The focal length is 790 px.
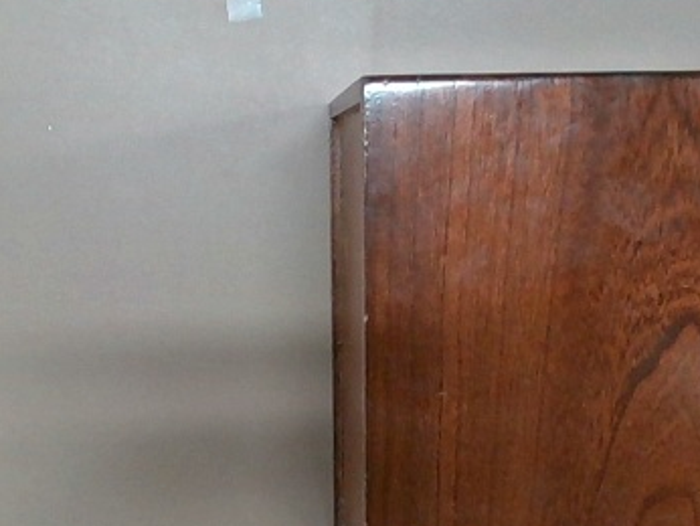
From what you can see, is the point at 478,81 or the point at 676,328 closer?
the point at 478,81

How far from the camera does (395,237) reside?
0.37 metres

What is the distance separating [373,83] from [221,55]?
226mm

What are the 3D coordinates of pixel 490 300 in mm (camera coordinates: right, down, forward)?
(65, 18, 380)

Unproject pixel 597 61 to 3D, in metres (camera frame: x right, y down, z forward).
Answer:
(0.175, -0.144, 0.584)

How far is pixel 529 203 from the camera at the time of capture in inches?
14.80

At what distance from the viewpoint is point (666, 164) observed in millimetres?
382

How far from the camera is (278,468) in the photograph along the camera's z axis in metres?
0.60

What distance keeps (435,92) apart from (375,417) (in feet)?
0.51

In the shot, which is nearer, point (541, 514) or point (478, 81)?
point (478, 81)

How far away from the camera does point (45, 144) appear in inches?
21.43

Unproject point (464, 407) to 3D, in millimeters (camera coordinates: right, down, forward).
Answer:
(54, 70, 386)

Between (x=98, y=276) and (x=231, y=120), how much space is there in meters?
0.15

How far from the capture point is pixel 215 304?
57.4cm

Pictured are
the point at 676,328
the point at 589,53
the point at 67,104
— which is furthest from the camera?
the point at 589,53

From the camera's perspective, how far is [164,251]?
0.56m

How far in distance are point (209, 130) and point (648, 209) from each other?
0.998ft

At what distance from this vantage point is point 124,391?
0.57 m

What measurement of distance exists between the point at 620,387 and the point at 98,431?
37.5 centimetres

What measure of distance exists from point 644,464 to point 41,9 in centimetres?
47.4

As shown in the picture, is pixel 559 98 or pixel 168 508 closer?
pixel 559 98

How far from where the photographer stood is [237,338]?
0.58 m

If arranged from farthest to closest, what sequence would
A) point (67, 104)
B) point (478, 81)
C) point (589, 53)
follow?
point (589, 53), point (67, 104), point (478, 81)
